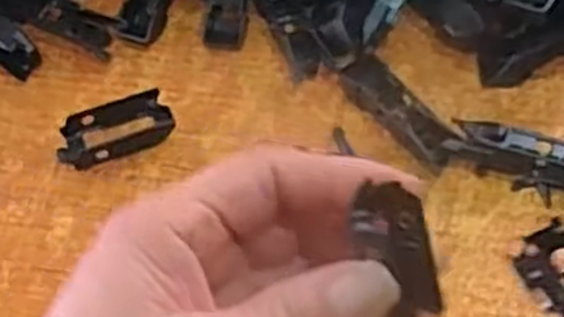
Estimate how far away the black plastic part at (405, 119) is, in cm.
39.3
